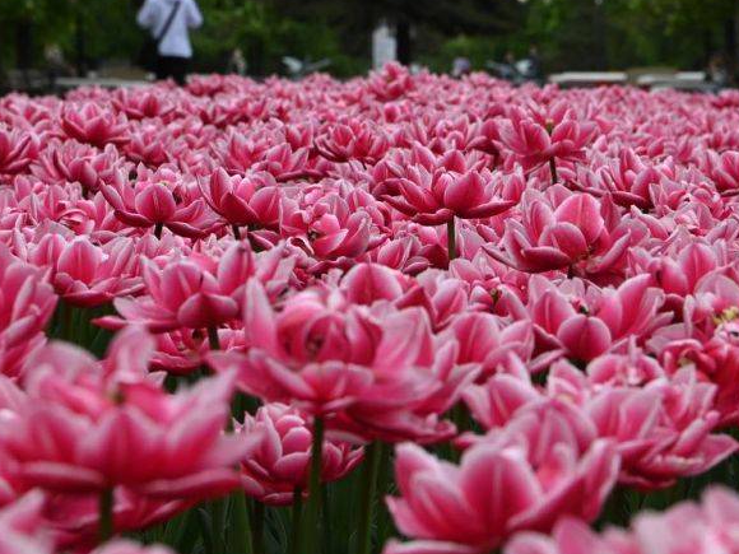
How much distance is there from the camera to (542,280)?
219 cm

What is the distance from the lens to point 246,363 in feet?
5.10

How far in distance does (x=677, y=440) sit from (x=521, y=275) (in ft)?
3.54

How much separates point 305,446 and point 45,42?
38796 millimetres

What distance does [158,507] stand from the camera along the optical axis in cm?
145

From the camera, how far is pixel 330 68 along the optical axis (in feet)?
253

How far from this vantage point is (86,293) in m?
2.34

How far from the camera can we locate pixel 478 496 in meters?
1.31

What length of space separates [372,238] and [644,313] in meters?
0.98

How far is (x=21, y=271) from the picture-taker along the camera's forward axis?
6.30 feet

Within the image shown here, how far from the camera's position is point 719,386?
1866 mm

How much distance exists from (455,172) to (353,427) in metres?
1.82

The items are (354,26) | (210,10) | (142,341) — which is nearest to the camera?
(142,341)

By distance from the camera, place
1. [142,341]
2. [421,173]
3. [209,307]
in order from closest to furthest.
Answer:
1. [142,341]
2. [209,307]
3. [421,173]

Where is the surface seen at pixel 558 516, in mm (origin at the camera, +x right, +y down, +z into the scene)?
(191, 242, 1295)

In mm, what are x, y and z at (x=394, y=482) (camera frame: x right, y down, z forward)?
(50, 412, 2575)

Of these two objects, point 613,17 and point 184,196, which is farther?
point 613,17

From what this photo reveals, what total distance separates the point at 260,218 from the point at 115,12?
2049 inches

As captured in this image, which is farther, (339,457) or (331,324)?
(339,457)

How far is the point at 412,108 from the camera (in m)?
7.47

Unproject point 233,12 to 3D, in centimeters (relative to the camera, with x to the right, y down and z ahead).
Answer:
(-700, -1367, 6586)

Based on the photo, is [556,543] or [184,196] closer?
[556,543]

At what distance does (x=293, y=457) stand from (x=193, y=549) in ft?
0.98
